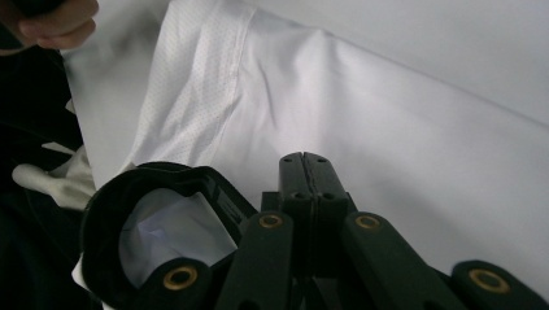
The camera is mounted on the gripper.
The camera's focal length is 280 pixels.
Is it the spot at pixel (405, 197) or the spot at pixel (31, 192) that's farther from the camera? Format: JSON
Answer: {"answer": "spot at pixel (31, 192)"}
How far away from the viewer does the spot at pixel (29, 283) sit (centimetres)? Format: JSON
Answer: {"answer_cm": 25.7}
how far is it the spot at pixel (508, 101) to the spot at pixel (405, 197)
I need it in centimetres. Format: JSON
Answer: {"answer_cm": 5.3}
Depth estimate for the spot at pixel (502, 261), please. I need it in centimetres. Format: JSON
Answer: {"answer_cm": 9.5}
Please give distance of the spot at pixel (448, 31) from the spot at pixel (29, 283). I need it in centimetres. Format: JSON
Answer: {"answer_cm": 37.4}
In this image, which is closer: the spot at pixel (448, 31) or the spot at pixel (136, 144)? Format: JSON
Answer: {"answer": "spot at pixel (448, 31)"}
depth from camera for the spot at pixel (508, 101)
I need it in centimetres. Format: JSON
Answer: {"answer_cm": 10.8}
